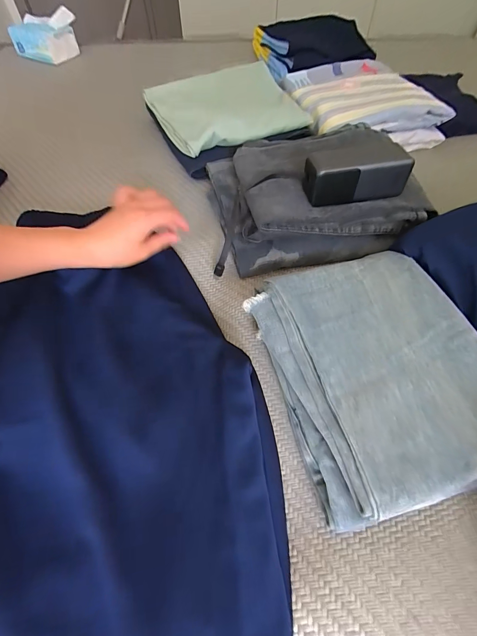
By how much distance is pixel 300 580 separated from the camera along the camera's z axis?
0.867ft

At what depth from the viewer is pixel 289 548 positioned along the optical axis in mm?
280

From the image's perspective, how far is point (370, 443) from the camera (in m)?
0.289

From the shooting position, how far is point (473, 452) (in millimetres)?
288

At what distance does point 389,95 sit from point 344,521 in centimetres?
73.0

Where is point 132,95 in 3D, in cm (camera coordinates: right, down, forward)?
(-31.4, -66.0, 96.2)

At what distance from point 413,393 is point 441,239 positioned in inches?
8.41

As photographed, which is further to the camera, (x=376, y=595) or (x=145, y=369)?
(x=145, y=369)

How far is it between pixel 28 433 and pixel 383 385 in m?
0.356

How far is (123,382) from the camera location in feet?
1.144

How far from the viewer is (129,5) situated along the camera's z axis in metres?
1.829

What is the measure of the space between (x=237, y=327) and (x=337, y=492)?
0.199 metres

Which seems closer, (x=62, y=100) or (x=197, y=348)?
(x=197, y=348)

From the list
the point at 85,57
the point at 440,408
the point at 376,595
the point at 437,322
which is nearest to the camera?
the point at 376,595

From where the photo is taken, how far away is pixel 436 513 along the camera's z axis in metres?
0.292

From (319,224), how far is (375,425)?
0.853ft

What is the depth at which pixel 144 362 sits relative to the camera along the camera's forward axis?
0.356 metres

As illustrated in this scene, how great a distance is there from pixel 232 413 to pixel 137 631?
0.571ft

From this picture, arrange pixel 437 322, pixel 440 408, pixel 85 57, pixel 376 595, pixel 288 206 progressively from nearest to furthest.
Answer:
pixel 376 595 < pixel 440 408 < pixel 437 322 < pixel 288 206 < pixel 85 57

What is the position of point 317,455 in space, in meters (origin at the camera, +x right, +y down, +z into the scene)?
(0.071, 0.124, 0.294)

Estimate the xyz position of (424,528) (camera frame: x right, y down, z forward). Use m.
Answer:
(0.163, 0.185, 0.285)

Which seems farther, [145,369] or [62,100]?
[62,100]

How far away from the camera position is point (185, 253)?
0.465m
